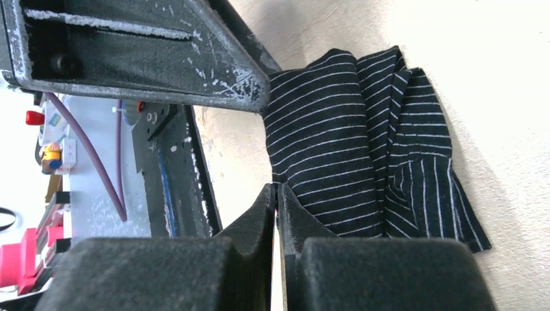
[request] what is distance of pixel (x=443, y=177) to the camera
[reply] Around 119 millimeters.
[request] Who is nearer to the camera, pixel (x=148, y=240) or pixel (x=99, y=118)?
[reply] Pixel (x=148, y=240).
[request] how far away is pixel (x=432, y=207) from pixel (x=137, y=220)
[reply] Around 342 millimeters.
